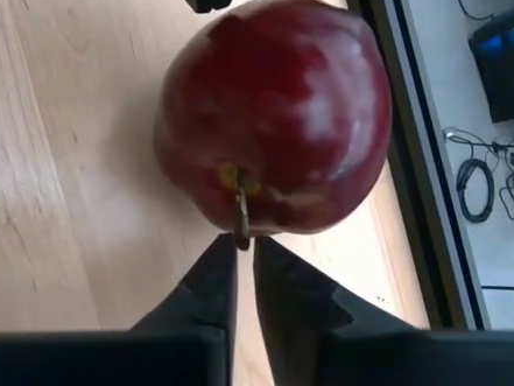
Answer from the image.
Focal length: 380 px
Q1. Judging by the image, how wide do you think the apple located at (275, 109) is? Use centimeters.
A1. Something like 7.0 centimeters.

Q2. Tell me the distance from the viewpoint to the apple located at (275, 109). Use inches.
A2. 3.6 inches or so.

